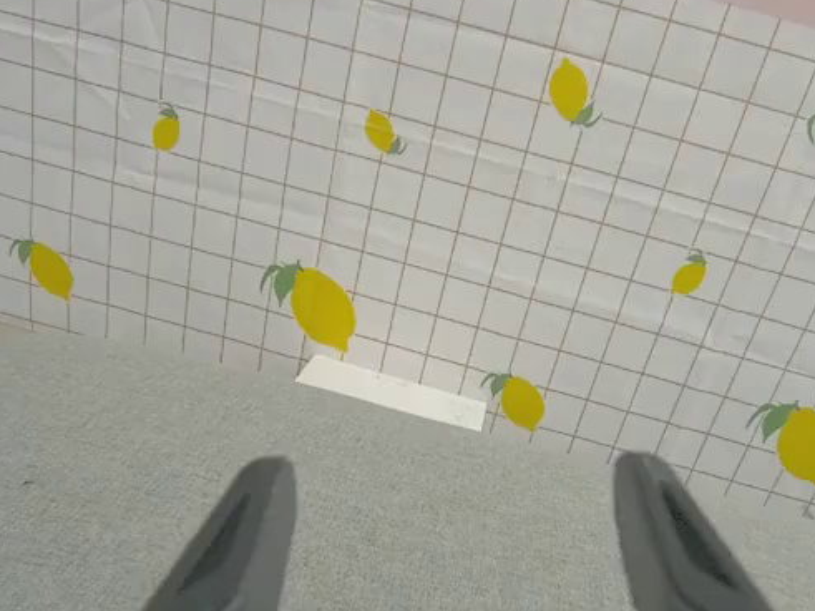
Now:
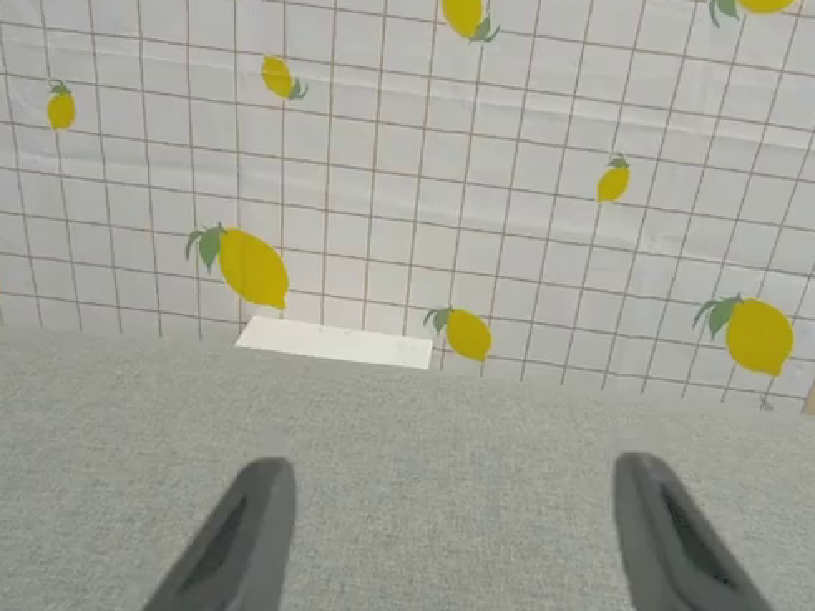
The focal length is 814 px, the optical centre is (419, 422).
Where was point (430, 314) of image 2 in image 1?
[489, 378]
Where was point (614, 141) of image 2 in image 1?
[696, 238]
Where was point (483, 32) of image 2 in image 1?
[585, 117]
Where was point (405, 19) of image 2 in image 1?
[512, 94]
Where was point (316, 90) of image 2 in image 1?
[414, 149]
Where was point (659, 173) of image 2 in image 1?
[735, 274]
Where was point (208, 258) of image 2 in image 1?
[281, 292]
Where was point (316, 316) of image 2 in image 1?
[376, 363]
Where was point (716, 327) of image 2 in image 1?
[769, 431]
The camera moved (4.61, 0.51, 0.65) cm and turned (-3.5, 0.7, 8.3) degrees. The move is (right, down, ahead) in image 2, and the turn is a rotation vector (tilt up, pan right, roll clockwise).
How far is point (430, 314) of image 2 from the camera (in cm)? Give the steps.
Same point in image 1: (489, 378)
Lens distortion: small
Corrected for the turn = (489, 378) rotated by (3.5, -0.7, -8.3) degrees = (469, 319)
Disparity in x = 469 - 430 = 39 px
Pixels from centre = 469 - 419 = 50 px
Depth = (focal length * move right - pixels from centre * move ahead) / disparity = (814 * 4.61 - 50 * 0.65) / 39 = (3752.54 - 32.5) / 39 = 3720.04 / 39 = 95.4 cm
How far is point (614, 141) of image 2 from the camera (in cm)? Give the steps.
Same point in image 1: (696, 238)
Lens distortion: small
Corrected for the turn = (696, 238) rotated by (3.5, -0.7, -8.3) degrees = (656, 148)
Disparity in x = 656 - 614 = 42 px
Pixels from centre = 656 - 419 = 237 px
Depth = (focal length * move right - pixels from centre * move ahead) / disparity = (814 * 4.61 - 237 * 0.65) / 42 = (3752.54 - 154.05) / 42 = 3598.49 / 42 = 85.7 cm
